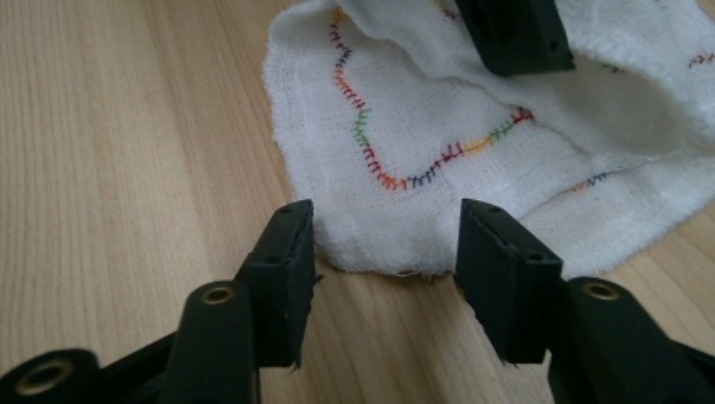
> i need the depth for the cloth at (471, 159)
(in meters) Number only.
0.101
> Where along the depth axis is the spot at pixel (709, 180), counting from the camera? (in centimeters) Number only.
12.2
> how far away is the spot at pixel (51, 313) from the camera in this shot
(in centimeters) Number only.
10.0
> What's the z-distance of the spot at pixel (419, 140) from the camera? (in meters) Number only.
0.105
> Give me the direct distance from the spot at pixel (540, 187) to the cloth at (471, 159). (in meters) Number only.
0.020
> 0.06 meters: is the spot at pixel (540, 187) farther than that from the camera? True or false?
True.
